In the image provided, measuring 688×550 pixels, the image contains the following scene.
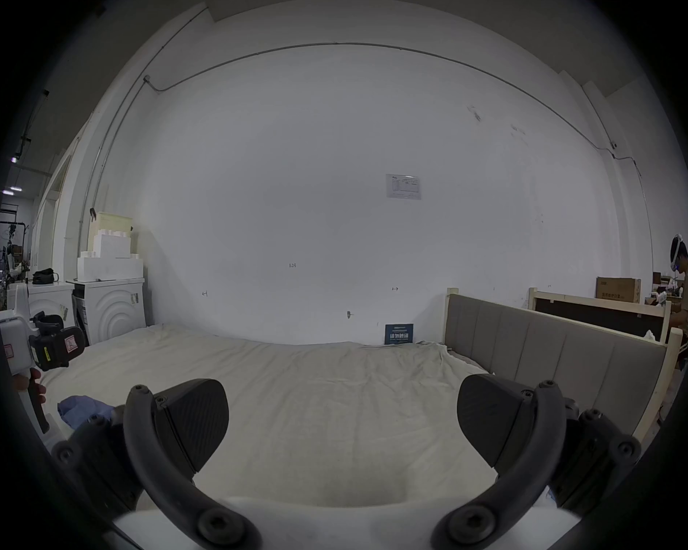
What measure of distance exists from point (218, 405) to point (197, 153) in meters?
1.870

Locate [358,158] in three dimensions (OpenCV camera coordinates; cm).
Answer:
(9.1, -73.3, 117.3)

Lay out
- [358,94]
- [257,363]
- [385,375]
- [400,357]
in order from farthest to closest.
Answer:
[358,94], [400,357], [257,363], [385,375]

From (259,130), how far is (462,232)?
5.139ft

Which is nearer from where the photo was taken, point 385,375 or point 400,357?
point 385,375

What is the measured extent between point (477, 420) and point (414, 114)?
5.614 feet

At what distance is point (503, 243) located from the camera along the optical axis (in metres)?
1.170

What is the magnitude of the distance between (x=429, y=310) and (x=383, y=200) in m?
0.726

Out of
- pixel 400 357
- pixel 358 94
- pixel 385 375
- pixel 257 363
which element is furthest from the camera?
pixel 358 94

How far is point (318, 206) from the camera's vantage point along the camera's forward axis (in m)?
1.182

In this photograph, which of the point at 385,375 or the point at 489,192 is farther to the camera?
the point at 489,192

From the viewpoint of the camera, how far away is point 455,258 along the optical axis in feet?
3.864

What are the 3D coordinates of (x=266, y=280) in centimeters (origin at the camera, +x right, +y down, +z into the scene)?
(-46.6, 3.4, 119.3)

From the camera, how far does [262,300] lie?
1194 millimetres

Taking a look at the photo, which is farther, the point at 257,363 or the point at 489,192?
the point at 489,192

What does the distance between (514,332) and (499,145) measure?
61.79 inches

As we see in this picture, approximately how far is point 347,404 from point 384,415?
12.5 centimetres

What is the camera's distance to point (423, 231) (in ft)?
3.867

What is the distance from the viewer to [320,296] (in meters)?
1.191

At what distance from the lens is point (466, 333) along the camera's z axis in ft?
2.753

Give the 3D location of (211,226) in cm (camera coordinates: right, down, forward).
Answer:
(-89.7, -33.2, 119.3)

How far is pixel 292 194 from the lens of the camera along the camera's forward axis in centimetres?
118.2

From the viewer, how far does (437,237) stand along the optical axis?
1.178 meters
